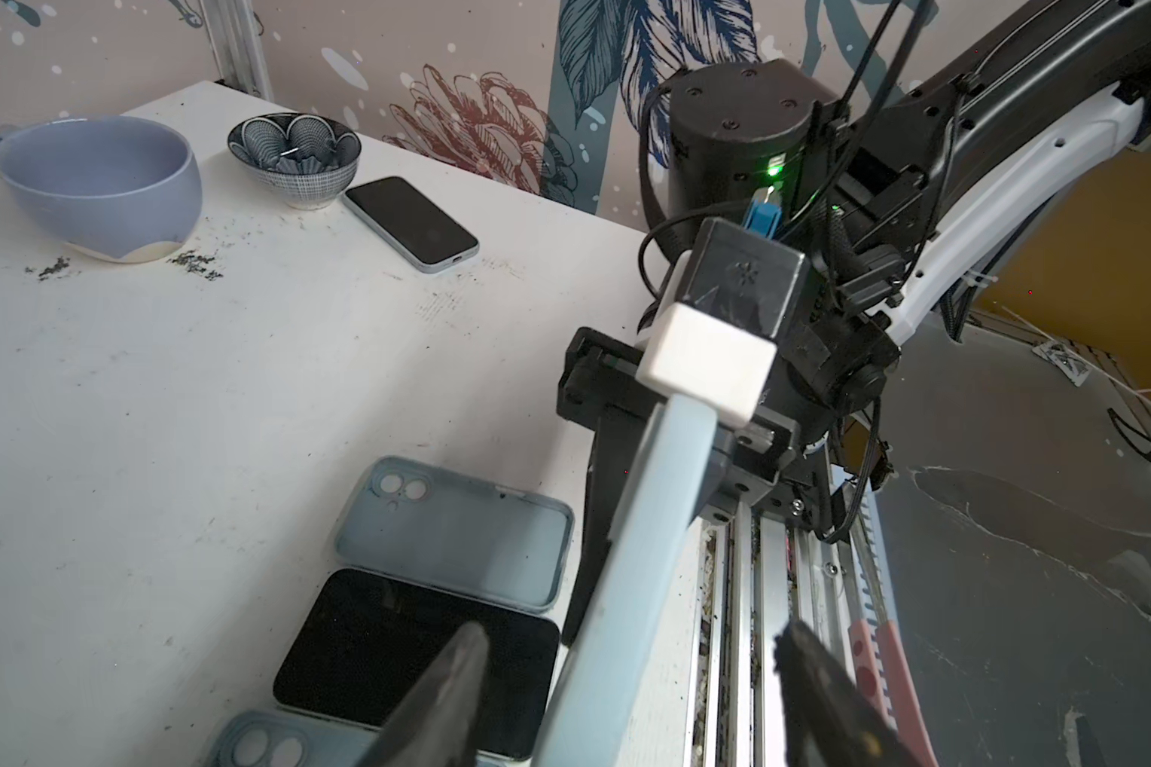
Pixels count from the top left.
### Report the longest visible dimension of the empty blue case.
15.4 cm.

